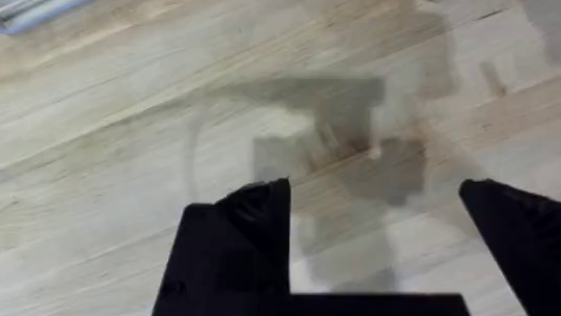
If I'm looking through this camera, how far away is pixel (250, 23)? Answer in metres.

0.429 m

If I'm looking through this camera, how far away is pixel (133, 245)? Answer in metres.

0.454 m

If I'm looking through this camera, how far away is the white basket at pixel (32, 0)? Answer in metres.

0.429 m

